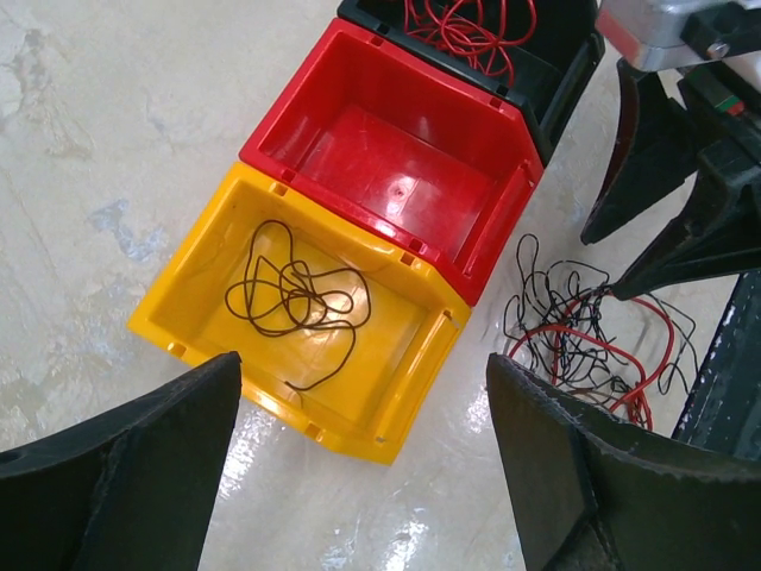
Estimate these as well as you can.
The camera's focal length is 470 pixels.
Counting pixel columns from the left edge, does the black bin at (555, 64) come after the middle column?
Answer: yes
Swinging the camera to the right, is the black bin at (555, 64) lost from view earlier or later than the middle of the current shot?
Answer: later
